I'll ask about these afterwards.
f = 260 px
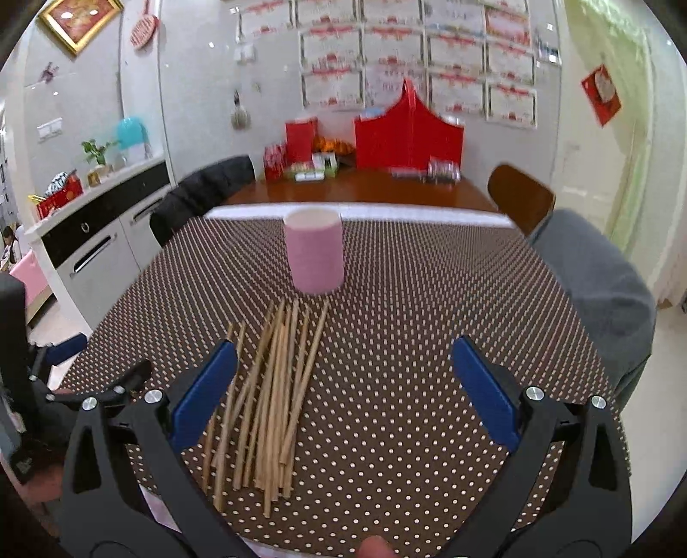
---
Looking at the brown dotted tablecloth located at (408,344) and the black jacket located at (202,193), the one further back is the black jacket.
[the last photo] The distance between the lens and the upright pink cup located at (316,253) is 35.2 cm.
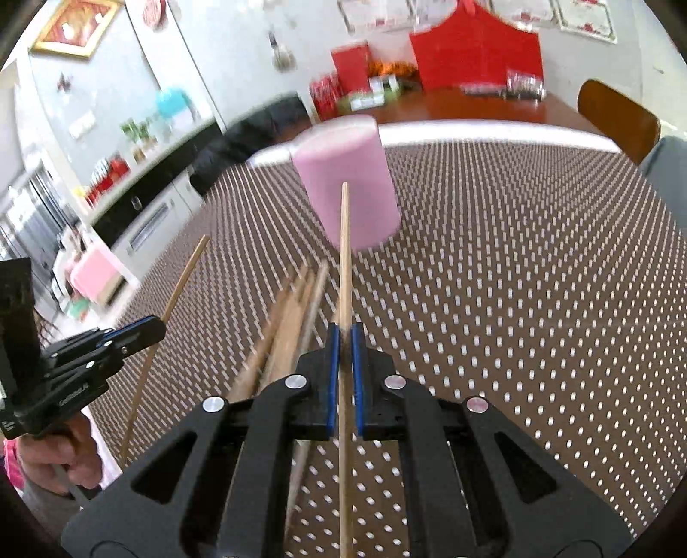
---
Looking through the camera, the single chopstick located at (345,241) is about 15.4 cm away.
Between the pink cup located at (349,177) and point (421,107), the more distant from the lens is point (421,107).
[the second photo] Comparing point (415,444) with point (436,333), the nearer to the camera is point (415,444).
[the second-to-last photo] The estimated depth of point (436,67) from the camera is 84.4 cm.
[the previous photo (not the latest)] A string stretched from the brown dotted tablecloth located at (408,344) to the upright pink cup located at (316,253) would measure 16.6 cm.
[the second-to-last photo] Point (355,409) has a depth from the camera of 23.8 cm.
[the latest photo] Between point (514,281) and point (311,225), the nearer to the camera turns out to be point (514,281).
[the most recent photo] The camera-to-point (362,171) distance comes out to 20.4 cm.
